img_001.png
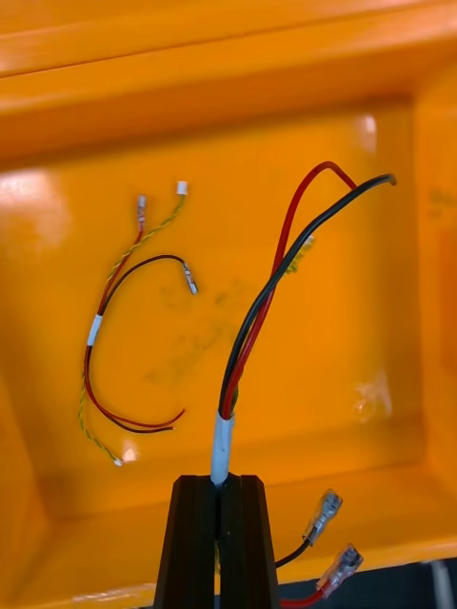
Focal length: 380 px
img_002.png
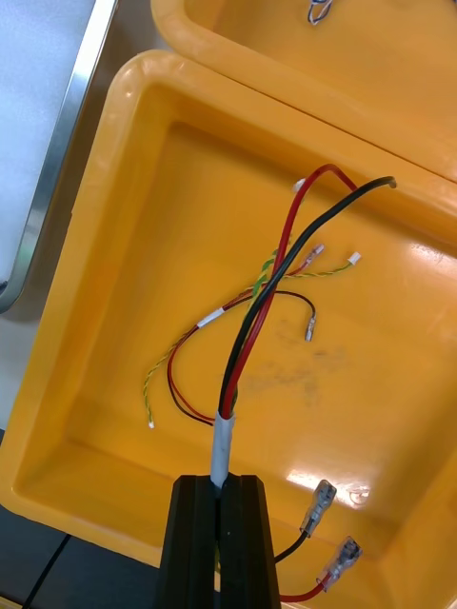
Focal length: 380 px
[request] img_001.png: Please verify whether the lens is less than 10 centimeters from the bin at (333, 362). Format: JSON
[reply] {"result": false}
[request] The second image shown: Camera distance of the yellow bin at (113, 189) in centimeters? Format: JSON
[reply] {"result_cm": 20.1}
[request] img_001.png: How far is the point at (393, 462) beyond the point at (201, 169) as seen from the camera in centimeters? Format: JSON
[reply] {"result_cm": 5.7}
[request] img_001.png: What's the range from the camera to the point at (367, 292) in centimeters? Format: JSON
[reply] {"result_cm": 25.8}
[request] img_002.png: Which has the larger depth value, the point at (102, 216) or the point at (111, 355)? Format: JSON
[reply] {"result": "point at (111, 355)"}
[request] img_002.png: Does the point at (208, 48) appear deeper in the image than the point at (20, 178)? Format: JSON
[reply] {"result": false}
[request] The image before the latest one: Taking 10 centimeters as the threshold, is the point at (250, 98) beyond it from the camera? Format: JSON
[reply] {"result": true}
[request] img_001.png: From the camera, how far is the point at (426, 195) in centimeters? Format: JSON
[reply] {"result_cm": 23.4}
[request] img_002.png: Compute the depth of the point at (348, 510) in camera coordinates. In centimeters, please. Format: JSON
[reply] {"result_cm": 32.0}
